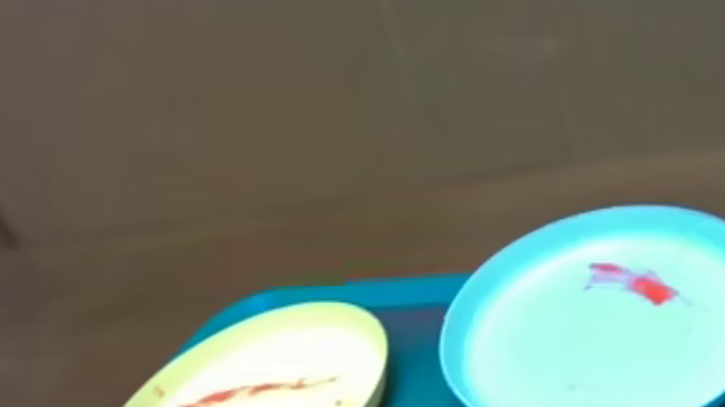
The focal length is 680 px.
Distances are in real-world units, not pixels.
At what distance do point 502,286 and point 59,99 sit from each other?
661mm

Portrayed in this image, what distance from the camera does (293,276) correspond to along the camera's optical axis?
61.9 centimetres

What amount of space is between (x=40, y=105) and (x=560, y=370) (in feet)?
2.521

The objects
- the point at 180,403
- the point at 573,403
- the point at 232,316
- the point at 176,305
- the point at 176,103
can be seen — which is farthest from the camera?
the point at 176,103

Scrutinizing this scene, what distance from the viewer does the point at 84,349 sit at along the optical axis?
2.093 ft

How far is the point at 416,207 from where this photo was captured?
2.168 ft

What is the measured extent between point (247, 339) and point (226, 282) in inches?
6.40

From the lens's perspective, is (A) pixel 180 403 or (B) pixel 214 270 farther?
(B) pixel 214 270

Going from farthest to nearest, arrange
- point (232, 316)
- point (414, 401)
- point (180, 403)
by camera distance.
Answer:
point (232, 316) > point (180, 403) > point (414, 401)

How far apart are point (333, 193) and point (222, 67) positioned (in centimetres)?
17.2

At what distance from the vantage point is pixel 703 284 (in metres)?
0.360

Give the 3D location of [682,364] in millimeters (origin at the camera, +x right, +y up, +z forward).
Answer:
(163, -82, 320)

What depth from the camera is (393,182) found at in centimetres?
72.2

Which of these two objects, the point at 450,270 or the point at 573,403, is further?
the point at 450,270

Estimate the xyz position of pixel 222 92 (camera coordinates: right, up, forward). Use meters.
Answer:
(-0.145, 0.117, 0.770)

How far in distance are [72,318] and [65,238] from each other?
1.031 ft

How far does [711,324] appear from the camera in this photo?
13.08 inches

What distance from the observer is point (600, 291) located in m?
0.394

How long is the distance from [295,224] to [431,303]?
289 mm

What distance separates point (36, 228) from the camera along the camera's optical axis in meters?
1.027

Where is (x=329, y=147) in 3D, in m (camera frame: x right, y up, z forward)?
(-0.032, 0.058, 0.738)

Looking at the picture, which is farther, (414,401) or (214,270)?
(214,270)

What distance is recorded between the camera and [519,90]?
61.5 cm
